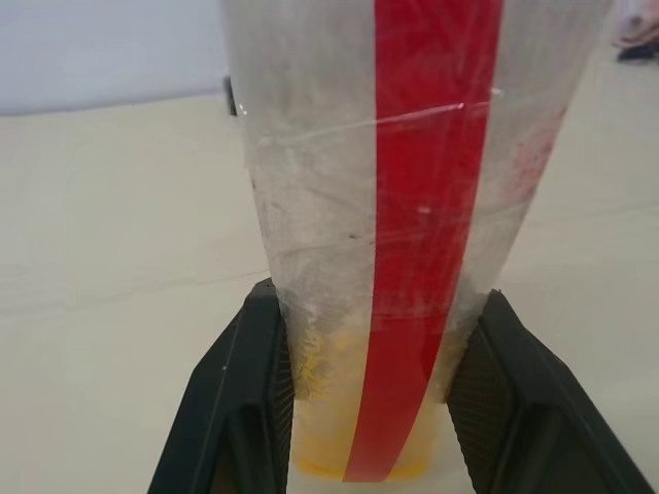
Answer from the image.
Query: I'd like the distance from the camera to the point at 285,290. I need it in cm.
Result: approximately 7 cm
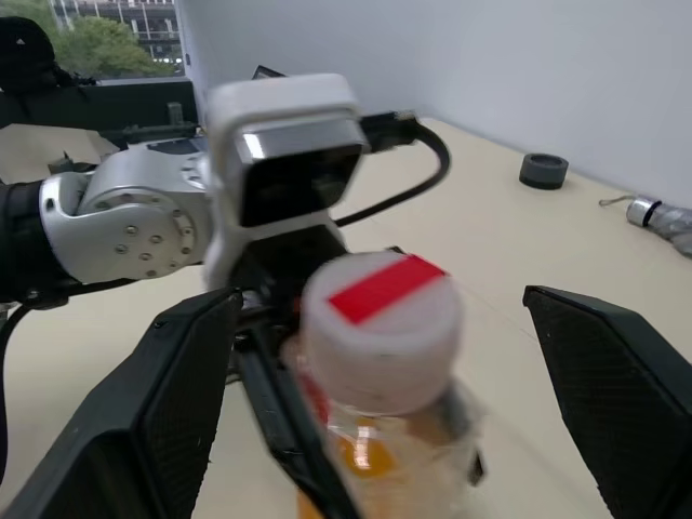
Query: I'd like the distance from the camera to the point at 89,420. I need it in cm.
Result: approximately 6 cm
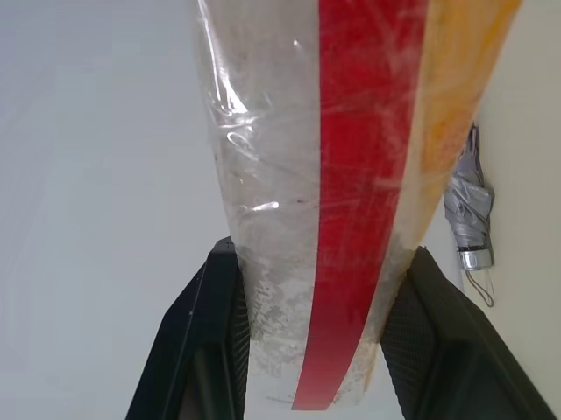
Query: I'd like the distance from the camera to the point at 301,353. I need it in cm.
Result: approximately 9 cm
